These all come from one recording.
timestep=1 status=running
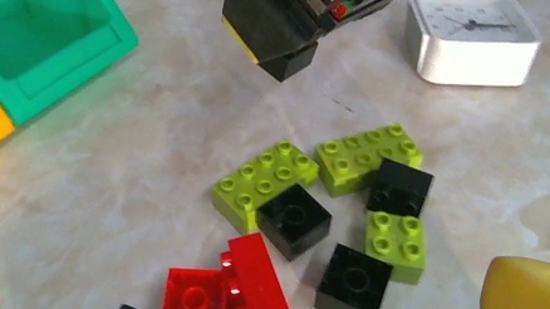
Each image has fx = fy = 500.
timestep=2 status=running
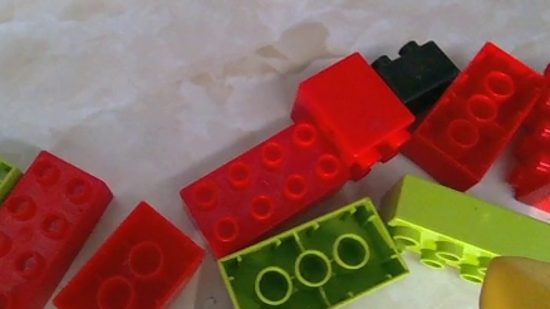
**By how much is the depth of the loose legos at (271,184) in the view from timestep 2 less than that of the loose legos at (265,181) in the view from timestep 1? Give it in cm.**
10.9 centimetres

